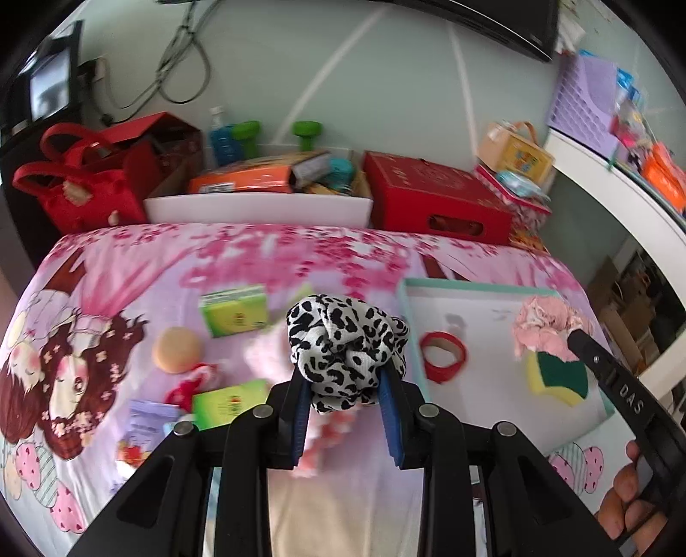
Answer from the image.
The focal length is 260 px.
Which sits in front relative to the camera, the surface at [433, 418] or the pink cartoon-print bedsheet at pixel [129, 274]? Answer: The surface at [433, 418] is closest.
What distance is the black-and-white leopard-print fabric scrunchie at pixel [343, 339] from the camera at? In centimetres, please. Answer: Approximately 10.3 centimetres.
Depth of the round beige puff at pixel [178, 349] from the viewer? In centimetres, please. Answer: Roughly 21.0 centimetres from the viewpoint.
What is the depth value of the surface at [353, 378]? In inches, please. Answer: Roughly 4.0 inches from the viewpoint.
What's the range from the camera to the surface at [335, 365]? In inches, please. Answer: Somewhere near 4.0 inches.
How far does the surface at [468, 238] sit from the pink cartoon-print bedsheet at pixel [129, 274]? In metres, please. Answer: Roughly 0.632 metres in a straight line.
